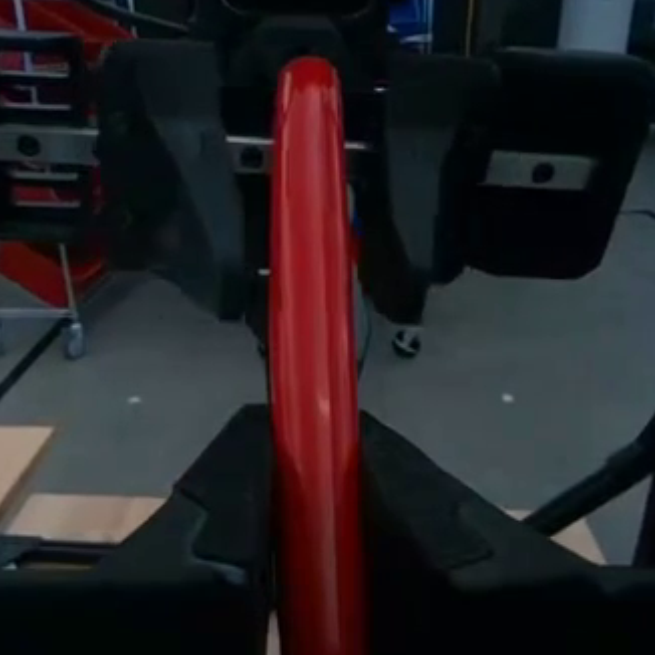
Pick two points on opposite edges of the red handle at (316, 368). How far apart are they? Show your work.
Physical size ~ 1.3 cm
Edge pixels: (271, 370), (357, 368)
Size in the image = sqrt((357 - 271)**2 + (370 - 368)**2) = 86 px
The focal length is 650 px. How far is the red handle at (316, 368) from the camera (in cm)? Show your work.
Distance = focal length * physical size / size in the image = 650 * 1.3 / 86 = 9.8 cm
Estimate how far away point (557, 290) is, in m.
3.63
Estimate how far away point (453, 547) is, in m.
0.06
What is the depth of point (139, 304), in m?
3.81
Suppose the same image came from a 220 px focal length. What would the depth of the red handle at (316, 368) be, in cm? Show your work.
Distance = focal length * physical size / size in the image = 220 * 1.3 / 86 = 3.3 cm
